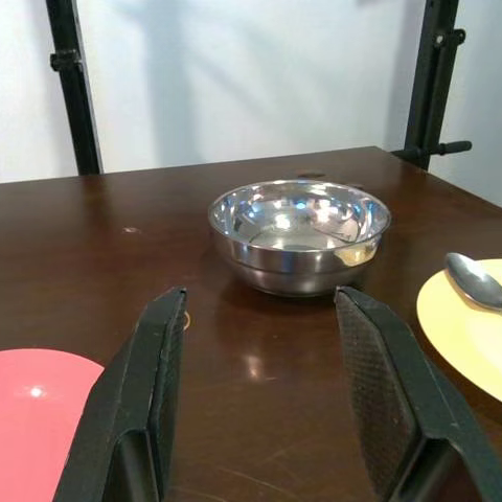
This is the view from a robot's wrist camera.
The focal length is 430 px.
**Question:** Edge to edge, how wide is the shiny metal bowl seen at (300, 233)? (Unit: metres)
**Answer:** 0.136 meters.

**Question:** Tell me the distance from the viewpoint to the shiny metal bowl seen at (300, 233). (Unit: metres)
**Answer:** 0.415 meters.

